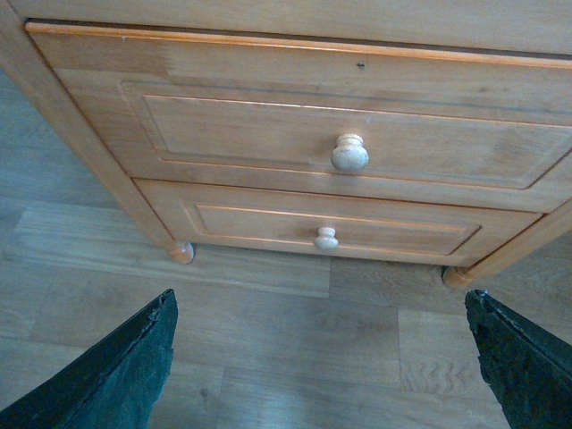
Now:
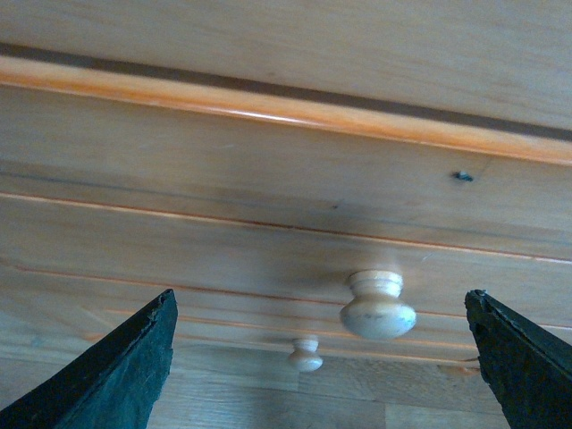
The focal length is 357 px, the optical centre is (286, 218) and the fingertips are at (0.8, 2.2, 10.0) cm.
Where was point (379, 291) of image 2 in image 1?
[348, 142]
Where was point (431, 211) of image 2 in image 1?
[357, 86]
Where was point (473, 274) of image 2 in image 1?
[396, 132]
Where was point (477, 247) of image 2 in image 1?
[389, 110]
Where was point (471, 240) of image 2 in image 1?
[384, 105]
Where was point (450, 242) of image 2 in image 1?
[375, 108]
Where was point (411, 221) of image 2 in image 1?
[352, 93]
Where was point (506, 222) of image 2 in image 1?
[391, 89]
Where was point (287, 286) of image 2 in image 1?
[304, 155]
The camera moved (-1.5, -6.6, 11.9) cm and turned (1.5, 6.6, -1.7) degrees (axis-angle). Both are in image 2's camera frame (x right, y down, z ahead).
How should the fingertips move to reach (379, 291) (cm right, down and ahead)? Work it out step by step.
Same point in image 1: (348, 142)
Lens distortion: small
Without the rotation = (348, 142) rotated by (-1.5, -6.6, 1.7) degrees = (308, 154)
Shift in y = 154 - 291 = -137 px
Pixels from centre = 154 - 218 = -64 px
Depth = (focal length * move down - pixels from centre * move ahead) / shift = (357 * (-6.6) - (-64) * 11.9) / (-137) = (-2356.2 - (-761.6)) / (-137) = -1594.6 / (-137) = 11.6 cm
Right of the camera = (x - centre x) * depth / focal length = (379 - 286) * 11.6 / 357 = 3.0 cm
Down from the camera = (y - centre y) * depth / focal length = (291 - 218) * 11.6 / 357 = 2.4 cm
From the fingertips = (right, down, depth) - fingertips = (3.0, 2.4, 11.6) - (0.8, 2.2, 10.0) = (2.2, 0.2, 1.6) cm
If I closed now, would that point be between the fingertips? maybe
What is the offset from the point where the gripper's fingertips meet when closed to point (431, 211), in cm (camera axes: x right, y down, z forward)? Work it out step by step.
Same point in image 1: (357, 86)
Lens distortion: small
Without the rotation = (357, 86) rotated by (-1.5, -6.6, 1.7) degrees = (318, 100)
Shift in x = 318 - 431 = -113 px
Pixels from centre = 318 - 286 = 32 px
Depth = (focal length * move right - pixels from centre * move ahead) / shift = (357 * (-1.5) - 32 * 11.9) / (-113) = (-535.5 - 380.8) / (-113) = -916.3 / (-113) = 8.1 cm
Right of the camera = (x - centre x) * depth / focal length = (431 - 286) * 8.1 / 357 = 3.3 cm
Down from the camera = (y - centre y) * depth / focal length = (211 - 218) * 8.1 / 357 = -0.2 cm
From the fingertips = (right, down, depth) - fingertips = (3.3, -0.2, 8.1) - (0.8, 2.2, 10.0) = (2.5, -2.4, -1.9) cm
If I closed now, would that point be between the fingertips? no
